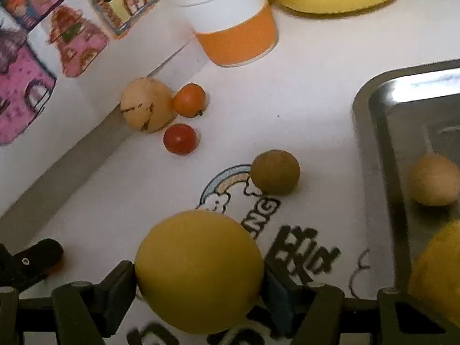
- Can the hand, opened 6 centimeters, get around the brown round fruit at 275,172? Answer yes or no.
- Yes
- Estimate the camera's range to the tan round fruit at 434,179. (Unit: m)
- 0.141 meters
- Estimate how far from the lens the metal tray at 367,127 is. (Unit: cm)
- 19.5 centimeters
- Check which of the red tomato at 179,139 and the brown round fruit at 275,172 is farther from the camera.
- The red tomato
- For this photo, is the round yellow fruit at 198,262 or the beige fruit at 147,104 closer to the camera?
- The round yellow fruit
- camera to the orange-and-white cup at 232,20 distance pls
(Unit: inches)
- 11.3 inches
